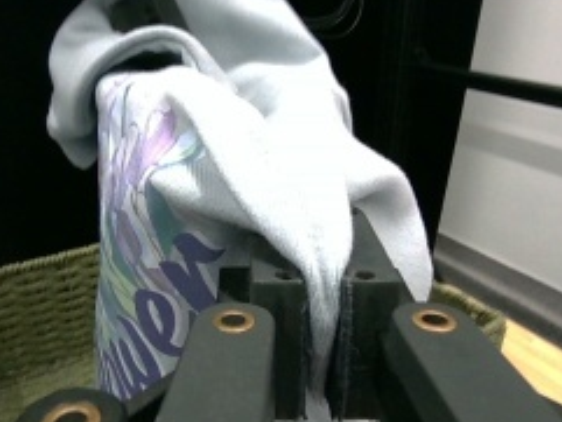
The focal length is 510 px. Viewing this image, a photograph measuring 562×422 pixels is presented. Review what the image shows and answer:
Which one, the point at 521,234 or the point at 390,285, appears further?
the point at 521,234

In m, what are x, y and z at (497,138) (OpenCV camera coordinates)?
(0.653, -0.219, 1.558)

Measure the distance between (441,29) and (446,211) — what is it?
646 millimetres

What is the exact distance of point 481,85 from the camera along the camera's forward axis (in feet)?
4.065

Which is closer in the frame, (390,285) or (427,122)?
(390,285)

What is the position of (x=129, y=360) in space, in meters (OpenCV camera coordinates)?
(-0.045, 0.044, 0.148)

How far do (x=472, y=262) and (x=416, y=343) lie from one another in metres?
1.766

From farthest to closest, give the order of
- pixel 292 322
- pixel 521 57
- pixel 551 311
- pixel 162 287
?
pixel 551 311
pixel 521 57
pixel 162 287
pixel 292 322

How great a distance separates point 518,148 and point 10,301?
1.460 metres

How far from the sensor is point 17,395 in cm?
42.1

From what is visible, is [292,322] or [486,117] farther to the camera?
[486,117]

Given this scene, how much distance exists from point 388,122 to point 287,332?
1446mm

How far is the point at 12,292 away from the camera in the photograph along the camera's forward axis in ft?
1.331

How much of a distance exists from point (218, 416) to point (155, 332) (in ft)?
0.278

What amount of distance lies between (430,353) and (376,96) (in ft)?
4.882

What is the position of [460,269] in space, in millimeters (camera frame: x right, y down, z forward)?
(604, 197, 1738)

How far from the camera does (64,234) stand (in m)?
1.073

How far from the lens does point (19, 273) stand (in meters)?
0.403

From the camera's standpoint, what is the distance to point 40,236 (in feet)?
3.424

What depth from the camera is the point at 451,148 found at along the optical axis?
1446 mm

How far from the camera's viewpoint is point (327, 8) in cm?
138.8

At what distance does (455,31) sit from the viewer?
1336 mm

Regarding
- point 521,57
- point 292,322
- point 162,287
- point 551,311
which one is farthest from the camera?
point 551,311
